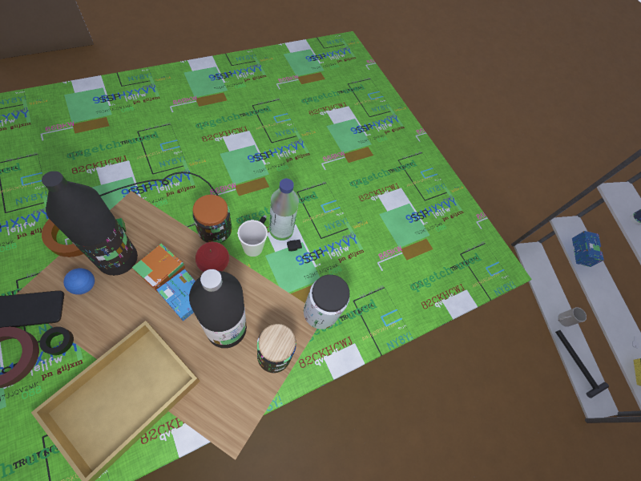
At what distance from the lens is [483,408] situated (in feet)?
5.221

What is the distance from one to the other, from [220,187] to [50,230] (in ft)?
1.300

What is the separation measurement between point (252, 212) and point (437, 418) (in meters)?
1.188

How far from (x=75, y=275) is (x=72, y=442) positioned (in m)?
0.320

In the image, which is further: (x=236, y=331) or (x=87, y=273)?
(x=87, y=273)

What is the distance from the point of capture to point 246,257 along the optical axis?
91.7 cm

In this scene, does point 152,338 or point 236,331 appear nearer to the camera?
point 236,331

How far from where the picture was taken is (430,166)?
113.9 cm

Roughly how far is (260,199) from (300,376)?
0.461 metres

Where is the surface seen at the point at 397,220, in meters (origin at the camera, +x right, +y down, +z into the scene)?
(0.211, -0.056, 1.033)

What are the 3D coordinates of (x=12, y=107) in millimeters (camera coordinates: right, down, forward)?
(-835, -362, 1013)

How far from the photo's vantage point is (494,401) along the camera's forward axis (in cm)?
161.2

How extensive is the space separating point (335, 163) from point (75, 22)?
6.400 feet

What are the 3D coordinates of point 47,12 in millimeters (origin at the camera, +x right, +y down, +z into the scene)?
(-1429, -1194, 1959)

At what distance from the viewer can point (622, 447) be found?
5.260 feet

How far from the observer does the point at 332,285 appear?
0.759 metres

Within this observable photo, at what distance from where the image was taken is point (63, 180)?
0.601 metres

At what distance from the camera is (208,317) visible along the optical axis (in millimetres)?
604

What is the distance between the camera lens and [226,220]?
33.81 inches

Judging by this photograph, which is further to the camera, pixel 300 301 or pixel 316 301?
pixel 300 301

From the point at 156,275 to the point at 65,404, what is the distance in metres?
0.293
